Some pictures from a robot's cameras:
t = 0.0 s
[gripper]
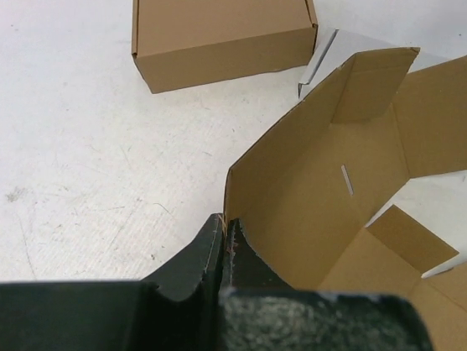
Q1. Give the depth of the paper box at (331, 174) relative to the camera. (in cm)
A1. 22.4 centimeters

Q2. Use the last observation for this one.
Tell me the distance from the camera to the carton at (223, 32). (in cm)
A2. 32.1 centimeters

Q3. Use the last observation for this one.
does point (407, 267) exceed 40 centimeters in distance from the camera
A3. no

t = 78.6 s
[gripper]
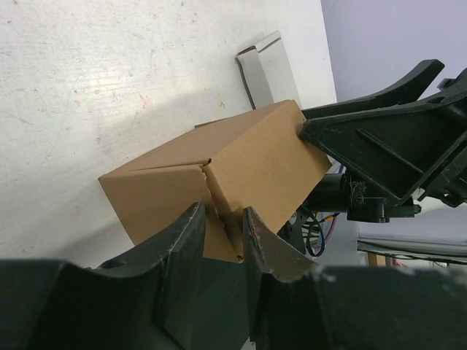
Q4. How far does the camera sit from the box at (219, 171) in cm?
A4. 14.2 centimeters

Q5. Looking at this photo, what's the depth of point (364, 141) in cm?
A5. 19.4 centimeters

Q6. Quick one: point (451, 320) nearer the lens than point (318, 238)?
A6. yes

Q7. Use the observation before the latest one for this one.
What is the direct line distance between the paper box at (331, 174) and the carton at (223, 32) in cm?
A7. 18.5 centimeters

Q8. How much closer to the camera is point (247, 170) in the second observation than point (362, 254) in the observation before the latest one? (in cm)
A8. 9.9 centimeters

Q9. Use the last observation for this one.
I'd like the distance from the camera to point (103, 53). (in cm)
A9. 20.5 centimeters

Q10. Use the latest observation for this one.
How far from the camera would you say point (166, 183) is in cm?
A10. 15.8 centimeters

